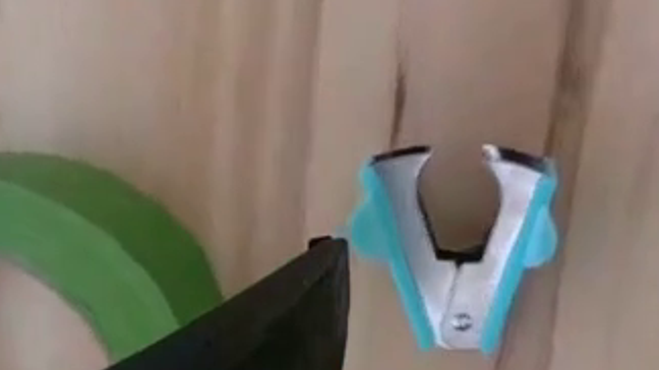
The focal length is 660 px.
What's the camera depth reading for point (131, 265)? -> Looks like 170 mm.
What's the camera depth reading for the blue stapler remover at (462, 307)? -> Looks like 159 mm.
What's the camera depth reading for point (647, 314)? -> Looks like 159 mm.
What's the camera depth reading for point (297, 155)? -> Looks like 177 mm.
What's the camera depth reading for point (590, 179)? -> Looks like 156 mm.
